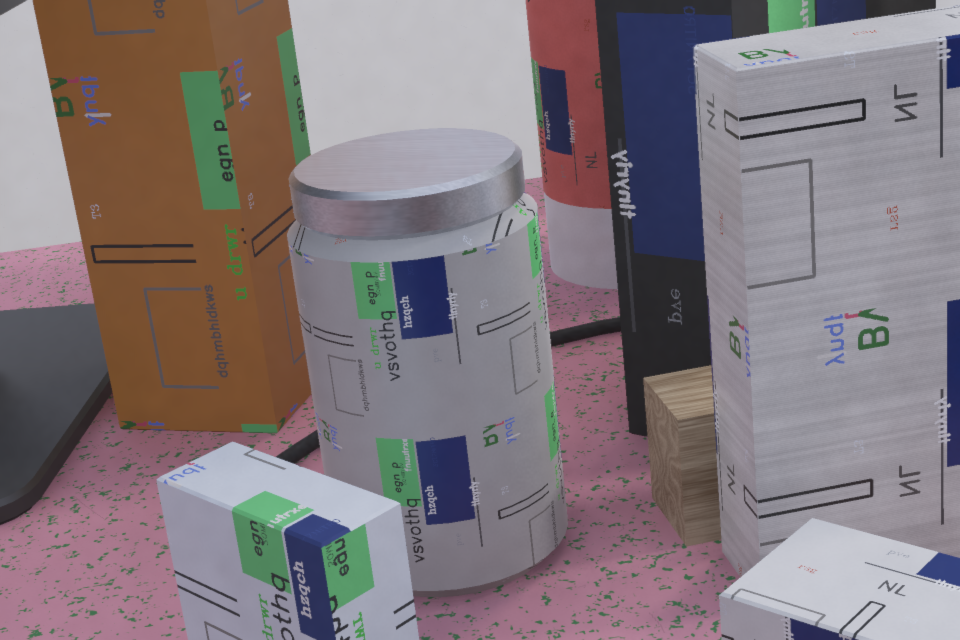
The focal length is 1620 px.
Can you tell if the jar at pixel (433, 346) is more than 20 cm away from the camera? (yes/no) yes
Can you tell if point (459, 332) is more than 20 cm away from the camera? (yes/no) yes
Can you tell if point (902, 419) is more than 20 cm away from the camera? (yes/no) yes
